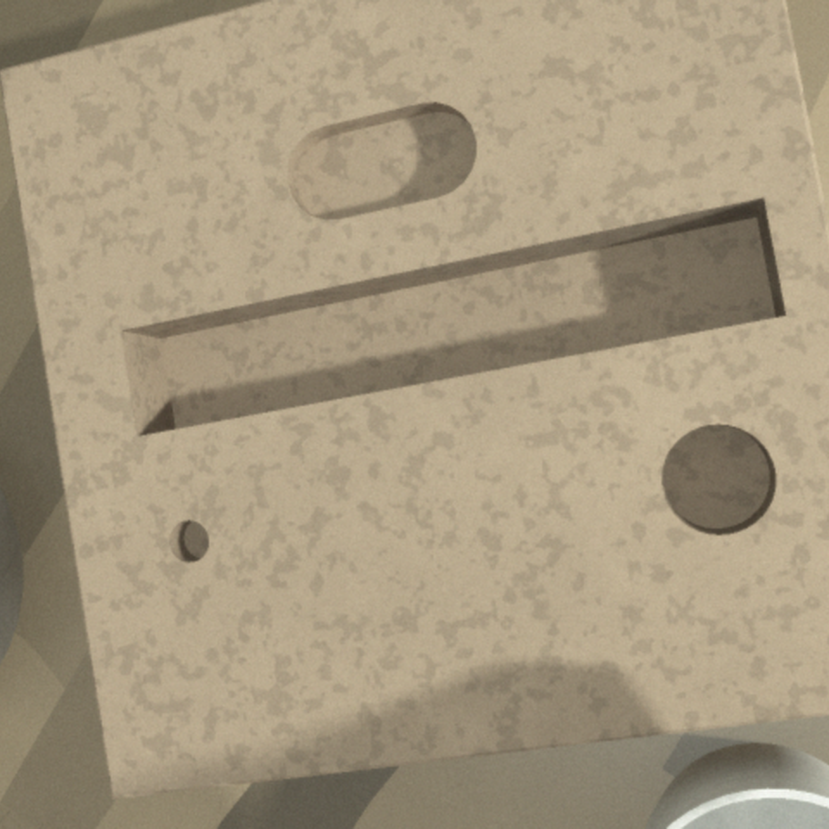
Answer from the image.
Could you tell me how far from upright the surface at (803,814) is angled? roughly 90 deg
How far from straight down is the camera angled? roughly 11 deg
